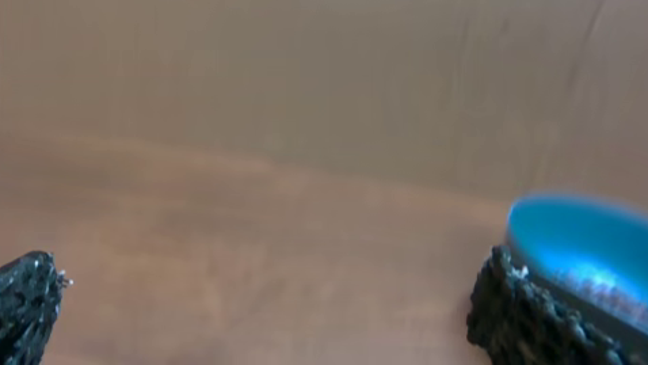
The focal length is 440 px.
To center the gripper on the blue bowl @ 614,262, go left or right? right
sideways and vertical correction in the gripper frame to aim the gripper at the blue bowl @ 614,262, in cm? right: 30.6 cm / down: 21.3 cm
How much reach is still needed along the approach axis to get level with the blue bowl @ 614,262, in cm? 22.6 cm
